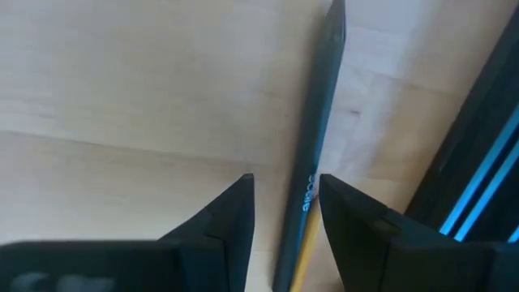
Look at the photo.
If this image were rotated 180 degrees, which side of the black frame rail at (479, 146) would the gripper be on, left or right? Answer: right
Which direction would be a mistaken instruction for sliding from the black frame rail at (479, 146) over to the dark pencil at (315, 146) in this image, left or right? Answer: right
